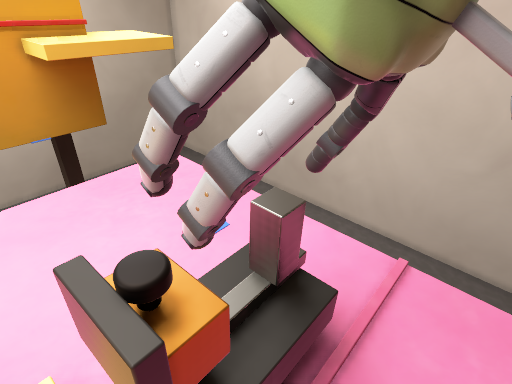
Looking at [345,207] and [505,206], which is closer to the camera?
[505,206]

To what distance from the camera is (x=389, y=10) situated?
90mm

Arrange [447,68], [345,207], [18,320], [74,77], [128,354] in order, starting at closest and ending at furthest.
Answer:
[128,354]
[18,320]
[74,77]
[447,68]
[345,207]

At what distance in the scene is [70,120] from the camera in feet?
2.989

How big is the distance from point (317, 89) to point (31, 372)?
0.421 m

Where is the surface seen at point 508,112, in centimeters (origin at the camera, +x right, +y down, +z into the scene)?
(95.6, -30.1, 119.4)

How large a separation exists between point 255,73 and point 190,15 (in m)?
0.649

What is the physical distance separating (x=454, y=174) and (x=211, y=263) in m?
1.329

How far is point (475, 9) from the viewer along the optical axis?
0.100 m

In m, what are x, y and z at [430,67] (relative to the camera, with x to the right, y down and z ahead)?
(0.723, -0.516, 1.306)

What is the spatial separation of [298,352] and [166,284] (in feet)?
0.611

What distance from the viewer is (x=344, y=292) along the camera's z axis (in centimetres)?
44.8

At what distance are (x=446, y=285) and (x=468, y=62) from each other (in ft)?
3.688

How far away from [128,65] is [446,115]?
1.914 m

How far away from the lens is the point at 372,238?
1732 mm

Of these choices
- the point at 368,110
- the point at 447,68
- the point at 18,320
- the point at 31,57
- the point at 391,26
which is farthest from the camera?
the point at 447,68

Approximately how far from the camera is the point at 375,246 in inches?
65.96

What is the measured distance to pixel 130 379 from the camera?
16.7 centimetres

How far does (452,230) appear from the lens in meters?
1.496

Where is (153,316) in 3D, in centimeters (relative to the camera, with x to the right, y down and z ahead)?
(-6.8, 8.2, 20.9)

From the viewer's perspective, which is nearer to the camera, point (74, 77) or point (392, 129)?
point (74, 77)

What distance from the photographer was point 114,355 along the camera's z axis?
17.2 cm

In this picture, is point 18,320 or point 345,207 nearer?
point 18,320
